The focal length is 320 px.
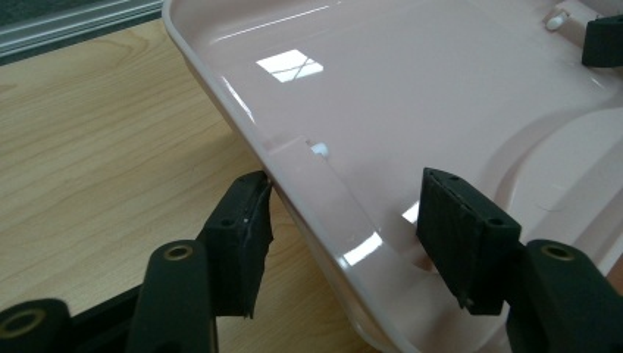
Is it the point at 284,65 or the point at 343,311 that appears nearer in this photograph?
the point at 284,65

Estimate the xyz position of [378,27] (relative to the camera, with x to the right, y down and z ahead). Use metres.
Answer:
(0.033, -0.074, 0.158)

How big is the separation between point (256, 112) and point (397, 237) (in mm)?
59

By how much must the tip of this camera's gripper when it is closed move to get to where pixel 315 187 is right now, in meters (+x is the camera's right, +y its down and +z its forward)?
(-0.009, -0.005, -0.027)

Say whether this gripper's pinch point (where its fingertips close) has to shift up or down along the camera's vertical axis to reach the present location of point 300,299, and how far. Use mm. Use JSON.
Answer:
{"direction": "down", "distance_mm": 62}

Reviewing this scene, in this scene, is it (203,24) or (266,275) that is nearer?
(203,24)

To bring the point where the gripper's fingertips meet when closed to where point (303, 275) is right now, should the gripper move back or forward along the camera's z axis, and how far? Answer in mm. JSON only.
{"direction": "forward", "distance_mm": 73}

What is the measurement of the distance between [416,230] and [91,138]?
19.2 centimetres

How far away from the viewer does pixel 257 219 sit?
77mm

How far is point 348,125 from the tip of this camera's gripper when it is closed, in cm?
2.6

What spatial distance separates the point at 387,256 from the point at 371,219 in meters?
0.010

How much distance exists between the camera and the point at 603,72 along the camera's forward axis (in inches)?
6.69

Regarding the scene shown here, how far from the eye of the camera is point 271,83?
0.383 feet

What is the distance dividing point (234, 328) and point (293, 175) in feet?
0.394

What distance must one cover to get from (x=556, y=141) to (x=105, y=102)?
242 millimetres

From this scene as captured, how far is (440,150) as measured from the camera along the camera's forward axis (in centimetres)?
12.0

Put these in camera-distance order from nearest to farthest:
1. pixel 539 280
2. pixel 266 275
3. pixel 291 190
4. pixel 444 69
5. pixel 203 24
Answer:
pixel 539 280 → pixel 291 190 → pixel 203 24 → pixel 444 69 → pixel 266 275

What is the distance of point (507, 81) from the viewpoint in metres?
0.158

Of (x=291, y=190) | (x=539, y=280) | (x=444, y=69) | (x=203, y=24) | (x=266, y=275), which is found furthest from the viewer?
(x=266, y=275)

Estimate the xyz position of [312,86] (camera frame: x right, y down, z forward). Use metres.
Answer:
(0.000, -0.035, 0.123)

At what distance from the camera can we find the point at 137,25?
228 millimetres

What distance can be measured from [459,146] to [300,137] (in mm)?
68

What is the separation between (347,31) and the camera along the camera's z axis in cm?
14.9

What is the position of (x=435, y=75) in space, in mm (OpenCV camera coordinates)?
(58, -47, 149)

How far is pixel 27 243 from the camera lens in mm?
163

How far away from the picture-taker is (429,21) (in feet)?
0.554

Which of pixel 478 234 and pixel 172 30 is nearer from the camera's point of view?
pixel 478 234
